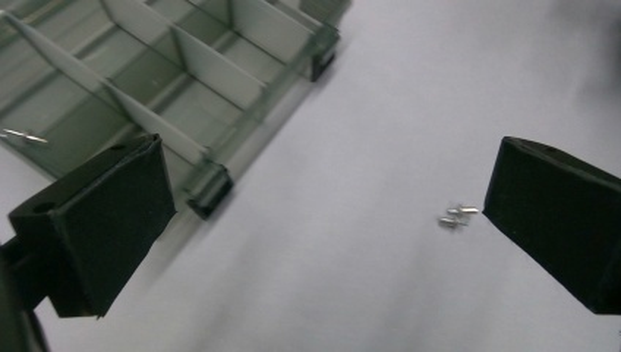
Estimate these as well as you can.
Input: what is distance of the screws @ 456,216 to the camera
A) 0.20 meters
B) 0.12 meters
Output: A
Input: Find the distance between the screws @ 456,216 and point 66,15.
A) 0.28 meters
B) 0.14 meters
Output: A
Input: Relative to the camera, is point 110,167 nearer than point 66,15?
A) Yes
B) No
Output: A
Input: Work out which of point 258,34 and point 75,123 is closer to the camera.
A) point 75,123
B) point 258,34
Output: A
